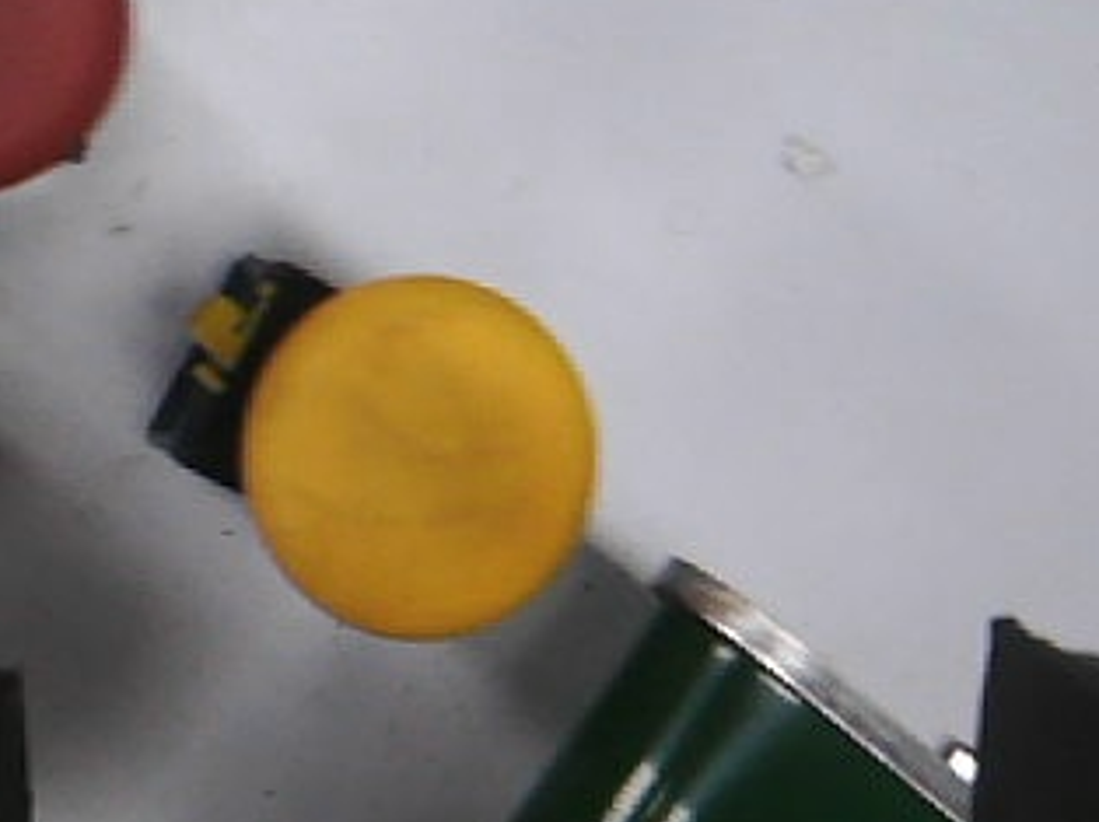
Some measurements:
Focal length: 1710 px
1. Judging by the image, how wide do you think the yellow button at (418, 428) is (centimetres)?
Approximately 3.8 centimetres.
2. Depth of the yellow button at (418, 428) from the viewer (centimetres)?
Approximately 17.8 centimetres.
